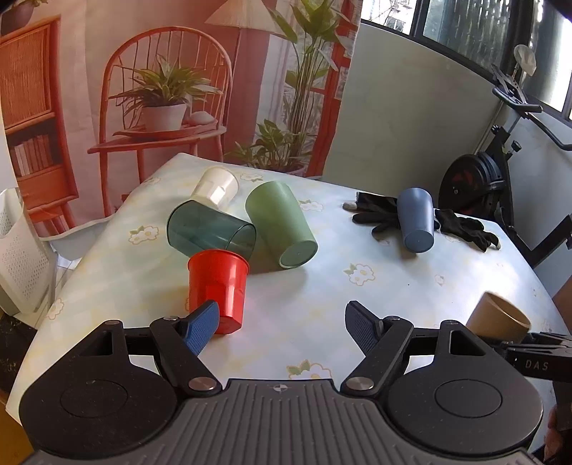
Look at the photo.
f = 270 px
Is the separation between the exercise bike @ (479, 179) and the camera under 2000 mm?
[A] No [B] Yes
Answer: B
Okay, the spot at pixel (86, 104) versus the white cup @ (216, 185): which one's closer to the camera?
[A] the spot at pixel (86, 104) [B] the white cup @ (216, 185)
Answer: B
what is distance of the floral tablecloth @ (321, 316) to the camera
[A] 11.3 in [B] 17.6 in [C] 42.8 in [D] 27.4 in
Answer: A
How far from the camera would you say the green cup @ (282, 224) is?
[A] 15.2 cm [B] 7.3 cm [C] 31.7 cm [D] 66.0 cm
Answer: C
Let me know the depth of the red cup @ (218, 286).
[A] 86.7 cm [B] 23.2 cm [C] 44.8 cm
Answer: B
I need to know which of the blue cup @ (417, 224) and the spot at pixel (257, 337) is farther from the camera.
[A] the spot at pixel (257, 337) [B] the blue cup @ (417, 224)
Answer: B
